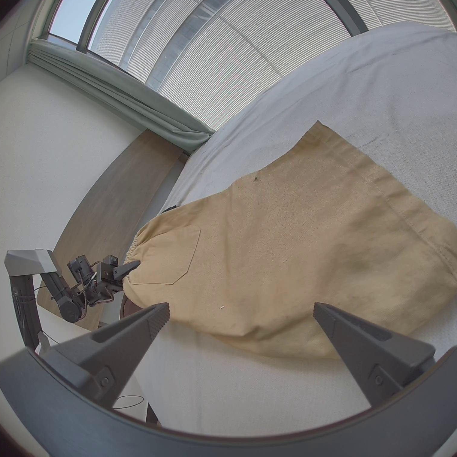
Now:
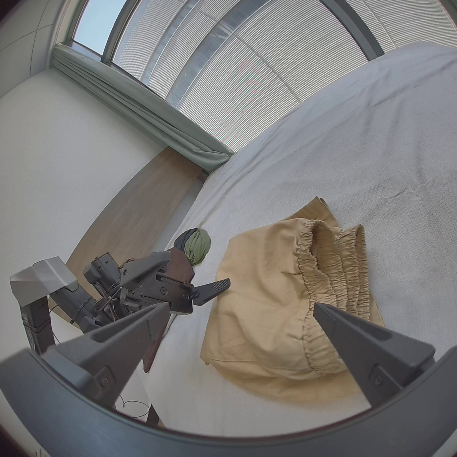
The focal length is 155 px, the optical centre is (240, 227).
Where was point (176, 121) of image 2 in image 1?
[154, 102]
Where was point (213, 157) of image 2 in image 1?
[193, 137]
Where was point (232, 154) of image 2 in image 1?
[213, 132]
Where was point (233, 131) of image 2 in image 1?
[214, 109]
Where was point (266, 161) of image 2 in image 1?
[243, 133]
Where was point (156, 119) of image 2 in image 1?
[134, 102]
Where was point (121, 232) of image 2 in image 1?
[102, 219]
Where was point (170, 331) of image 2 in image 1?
hidden
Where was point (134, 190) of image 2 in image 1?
[113, 175]
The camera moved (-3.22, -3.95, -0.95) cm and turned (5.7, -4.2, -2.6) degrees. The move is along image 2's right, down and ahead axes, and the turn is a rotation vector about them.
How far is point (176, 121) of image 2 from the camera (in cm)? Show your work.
Same point in image 1: (154, 102)
Lens distortion: too large to triangulate
Estimated depth ≈ 102.4 cm
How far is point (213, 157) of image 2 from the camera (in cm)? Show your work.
Same point in image 1: (193, 137)
Lens distortion: too large to triangulate
Estimated depth ≈ 121.3 cm
